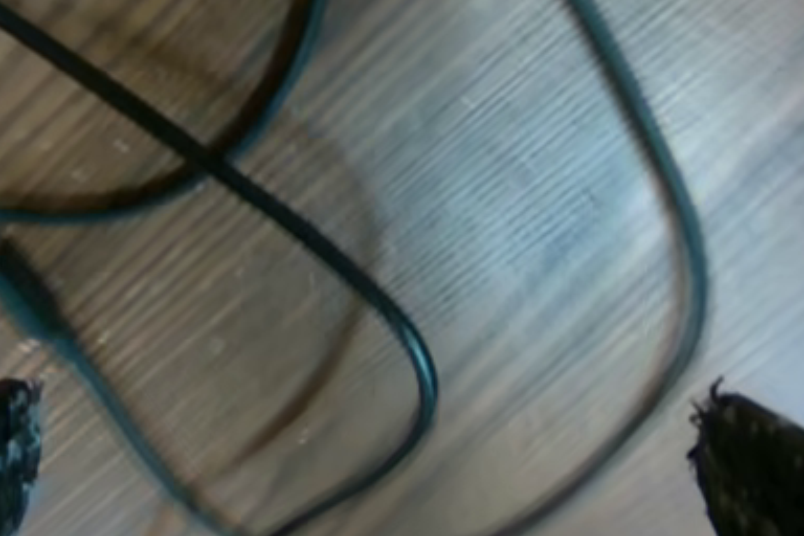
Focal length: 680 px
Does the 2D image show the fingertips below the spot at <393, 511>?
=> No.
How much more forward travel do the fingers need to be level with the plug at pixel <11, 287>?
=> About 0.068 m.
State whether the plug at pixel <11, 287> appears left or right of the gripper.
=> The plug at pixel <11, 287>? left.
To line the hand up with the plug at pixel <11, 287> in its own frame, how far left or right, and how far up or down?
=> Move 0.090 m left and 0.025 m down.
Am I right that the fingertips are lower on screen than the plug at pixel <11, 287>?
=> Yes.
